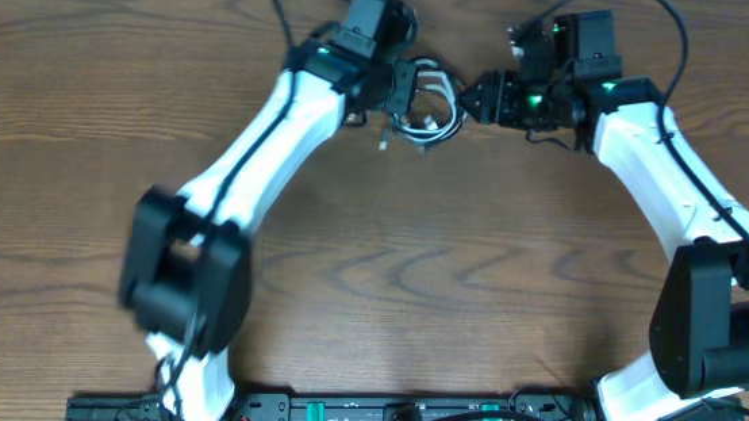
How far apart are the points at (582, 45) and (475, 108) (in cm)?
17.5
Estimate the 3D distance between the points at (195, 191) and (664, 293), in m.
0.372
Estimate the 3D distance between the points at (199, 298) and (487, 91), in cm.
45.3
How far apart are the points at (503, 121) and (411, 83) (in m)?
0.121
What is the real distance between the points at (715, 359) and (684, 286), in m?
0.060
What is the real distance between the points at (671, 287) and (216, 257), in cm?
34.2
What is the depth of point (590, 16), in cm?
64.2
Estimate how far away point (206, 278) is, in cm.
46.9
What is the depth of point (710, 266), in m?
0.431
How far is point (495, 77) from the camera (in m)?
0.763
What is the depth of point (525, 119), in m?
0.755
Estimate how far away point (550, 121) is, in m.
0.722
